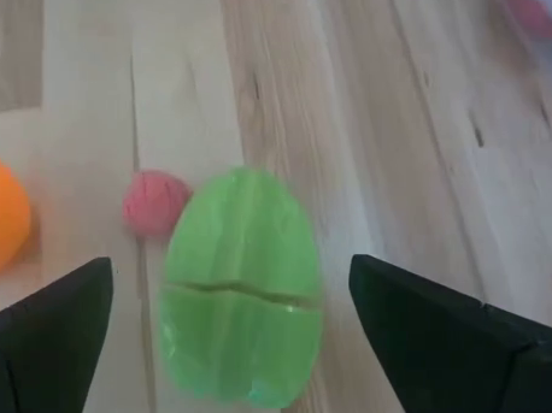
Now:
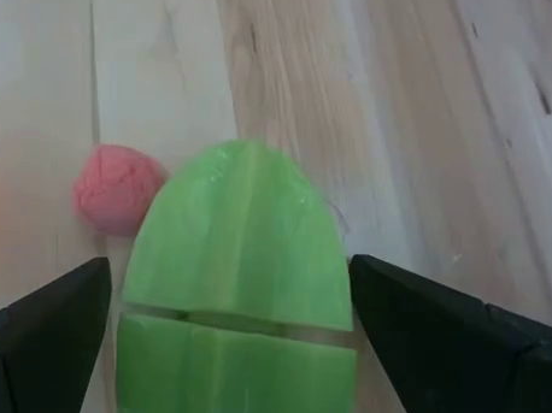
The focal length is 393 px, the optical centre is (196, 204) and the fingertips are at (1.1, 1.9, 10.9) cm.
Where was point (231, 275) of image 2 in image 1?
[238, 262]
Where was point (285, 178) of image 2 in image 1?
[276, 196]
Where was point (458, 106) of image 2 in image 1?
[413, 138]
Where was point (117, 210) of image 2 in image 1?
[156, 218]
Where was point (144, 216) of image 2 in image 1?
[176, 222]
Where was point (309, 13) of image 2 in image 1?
[299, 68]
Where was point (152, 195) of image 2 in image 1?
[182, 206]
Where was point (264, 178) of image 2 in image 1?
[261, 196]
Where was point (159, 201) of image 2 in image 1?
[187, 212]
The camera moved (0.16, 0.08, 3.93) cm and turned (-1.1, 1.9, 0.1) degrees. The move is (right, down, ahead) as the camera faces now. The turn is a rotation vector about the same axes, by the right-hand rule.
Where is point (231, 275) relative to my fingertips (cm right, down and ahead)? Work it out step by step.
Same point in image 1: (238, 262)
Lens distortion: small
Corrected for the turn = (238, 262) rotated by (1.1, -1.9, -0.1) degrees = (225, 254)
Parallax in y = 254 - 275 = -21 px
Pixels from centre = 254 - 204 = 50 px
Depth = (focal length × move down - pixels from centre × move ahead) / parallax = (393 × 0.08 - 50 × 3.93) / (-21) = (31.44 - 196.5) / (-21) = -165.06 / (-21) = 7.9 cm
Right of the camera = (x - centre x) × depth / focal length = (231 - 196) × 7.9 / 393 = 0.7 cm
Down from the camera = (y - centre y) × depth / focal length = (275 - 204) × 7.9 / 393 = 1.4 cm
Offset = (right, down, depth) - fingertips = (0.7, 1.4, 7.9) - (1.1, 1.9, 10.9) = (-0.4, -0.5, -3.0) cm
Is that point where the fingertips would close? maybe
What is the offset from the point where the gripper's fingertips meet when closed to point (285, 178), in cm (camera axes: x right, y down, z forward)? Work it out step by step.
Same point in image 1: (276, 196)
Lens distortion: small
Corrected for the turn = (276, 196) rotated by (1.1, -1.9, -0.1) degrees = (263, 188)
Parallax in x = 263 - 285 = -22 px
Pixels from centre = 263 - 196 = 67 px
Depth = (focal length × move right - pixels from centre × move ahead) / parallax = (393 × 0.16 - 67 × 3.93) / (-22) = (62.88 - 263.31) / (-22) = -200.43 / (-22) = 9.1 cm
Right of the camera = (x - centre x) × depth / focal length = (285 - 196) × 9.1 / 393 = 2.1 cm
Down from the camera = (y - centre y) × depth / focal length = (178 - 204) × 9.1 / 393 = -0.6 cm
Offset = (right, down, depth) - fingertips = (2.1, -0.6, 9.1) - (1.1, 1.9, 10.9) = (1.0, -2.5, -1.8) cm
Is that point where the fingertips would close? no
